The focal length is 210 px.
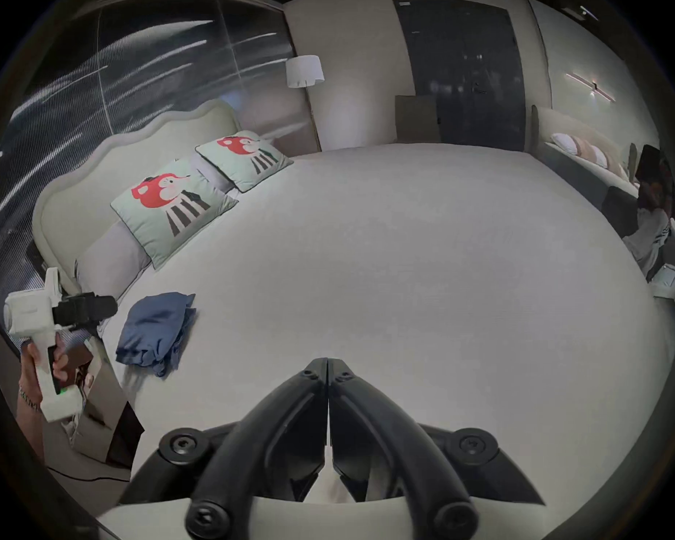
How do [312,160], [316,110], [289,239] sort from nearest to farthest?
[289,239]
[312,160]
[316,110]

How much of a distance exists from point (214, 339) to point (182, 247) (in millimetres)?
500

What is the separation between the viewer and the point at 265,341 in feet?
0.857

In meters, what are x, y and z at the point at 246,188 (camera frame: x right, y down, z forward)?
(-0.436, -0.389, 0.878)

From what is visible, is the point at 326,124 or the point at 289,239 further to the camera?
the point at 326,124

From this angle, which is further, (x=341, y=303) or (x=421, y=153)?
(x=421, y=153)

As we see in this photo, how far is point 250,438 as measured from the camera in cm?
4.8

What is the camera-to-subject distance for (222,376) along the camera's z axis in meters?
0.227

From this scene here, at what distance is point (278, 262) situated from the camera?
1.283 feet

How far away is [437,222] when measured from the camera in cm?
37.8

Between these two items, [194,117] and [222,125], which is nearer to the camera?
[194,117]

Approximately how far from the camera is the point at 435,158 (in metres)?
0.712

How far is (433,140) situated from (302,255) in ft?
5.584

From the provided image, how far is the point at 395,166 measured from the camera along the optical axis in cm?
69.1

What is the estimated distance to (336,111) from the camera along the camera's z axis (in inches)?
83.56

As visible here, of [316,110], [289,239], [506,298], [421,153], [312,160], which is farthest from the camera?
[316,110]

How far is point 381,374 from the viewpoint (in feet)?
0.659

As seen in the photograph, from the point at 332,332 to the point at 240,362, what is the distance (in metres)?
0.133

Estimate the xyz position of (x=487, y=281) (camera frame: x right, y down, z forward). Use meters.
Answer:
(0.219, 0.016, 0.250)

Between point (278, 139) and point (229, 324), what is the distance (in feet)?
6.729

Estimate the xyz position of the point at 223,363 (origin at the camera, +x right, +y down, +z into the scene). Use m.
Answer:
(-0.160, 0.132, 0.243)

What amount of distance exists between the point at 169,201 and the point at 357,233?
0.695 m

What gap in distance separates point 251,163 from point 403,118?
137.8cm
